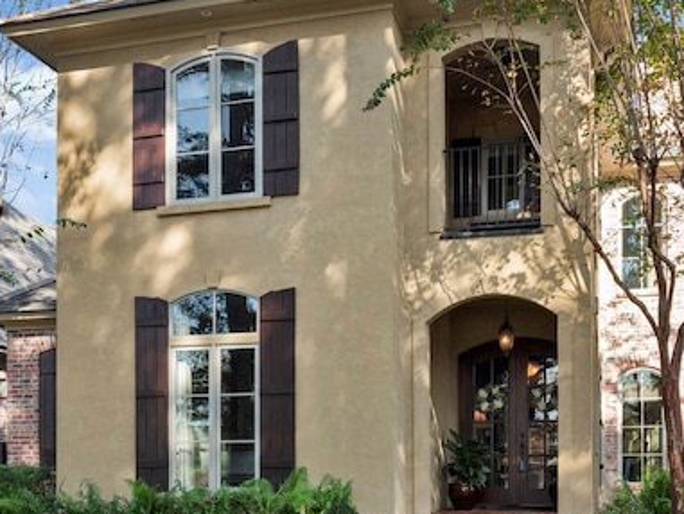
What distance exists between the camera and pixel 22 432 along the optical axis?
14.7 m

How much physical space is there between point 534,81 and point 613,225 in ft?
17.9

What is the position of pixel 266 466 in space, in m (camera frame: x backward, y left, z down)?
(-10.66, 0.84, 2.35)

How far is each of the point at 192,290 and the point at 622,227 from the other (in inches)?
327

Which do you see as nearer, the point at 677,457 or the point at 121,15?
the point at 677,457

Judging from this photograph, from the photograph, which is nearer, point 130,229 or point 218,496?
point 218,496

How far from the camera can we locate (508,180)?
12368 mm

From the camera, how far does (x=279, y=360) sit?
1077 centimetres

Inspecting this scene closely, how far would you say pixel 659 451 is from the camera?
52.0 ft

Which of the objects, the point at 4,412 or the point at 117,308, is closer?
the point at 117,308

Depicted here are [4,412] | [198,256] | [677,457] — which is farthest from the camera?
[4,412]

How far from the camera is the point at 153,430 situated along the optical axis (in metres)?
11.3

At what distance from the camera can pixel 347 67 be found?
11000 mm

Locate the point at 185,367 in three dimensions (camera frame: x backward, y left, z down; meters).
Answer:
(-11.40, 1.85, 1.32)

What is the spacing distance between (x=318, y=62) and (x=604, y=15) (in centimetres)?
327

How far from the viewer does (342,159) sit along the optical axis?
10.9 meters

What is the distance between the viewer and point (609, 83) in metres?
9.77

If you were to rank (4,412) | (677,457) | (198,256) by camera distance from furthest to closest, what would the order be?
(4,412), (198,256), (677,457)

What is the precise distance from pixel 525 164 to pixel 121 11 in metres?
5.16

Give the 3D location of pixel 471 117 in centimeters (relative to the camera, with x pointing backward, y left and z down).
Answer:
(-1300, -178, -191)

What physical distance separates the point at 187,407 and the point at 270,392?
1.19 metres

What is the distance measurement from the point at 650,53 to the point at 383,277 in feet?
12.1

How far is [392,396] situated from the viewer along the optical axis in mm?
10297
